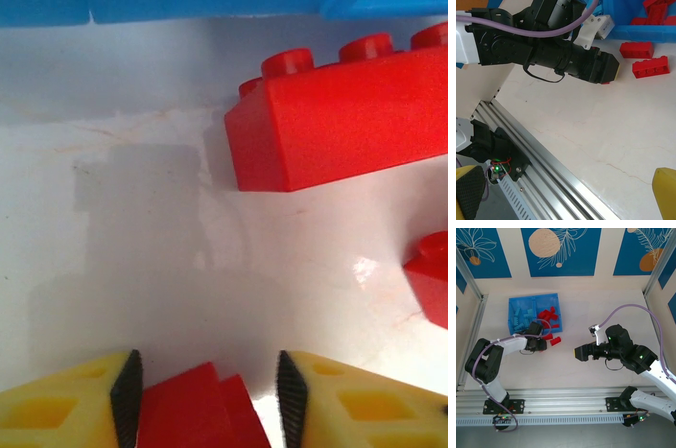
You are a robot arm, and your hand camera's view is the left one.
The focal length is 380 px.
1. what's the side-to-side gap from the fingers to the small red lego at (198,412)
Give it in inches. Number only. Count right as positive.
-0.1
